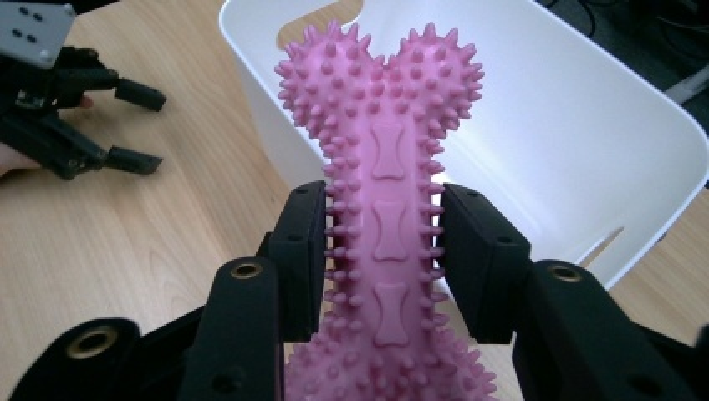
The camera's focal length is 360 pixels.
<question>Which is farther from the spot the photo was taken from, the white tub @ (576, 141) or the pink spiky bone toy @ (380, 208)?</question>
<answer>the white tub</answer>
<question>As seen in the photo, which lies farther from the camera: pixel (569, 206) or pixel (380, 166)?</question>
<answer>pixel (569, 206)</answer>
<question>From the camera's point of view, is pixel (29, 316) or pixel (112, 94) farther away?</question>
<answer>pixel (112, 94)</answer>
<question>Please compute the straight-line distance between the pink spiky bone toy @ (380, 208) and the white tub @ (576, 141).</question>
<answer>227 mm</answer>
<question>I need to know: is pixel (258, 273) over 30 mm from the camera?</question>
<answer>yes</answer>
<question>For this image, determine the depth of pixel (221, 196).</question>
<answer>326 mm</answer>
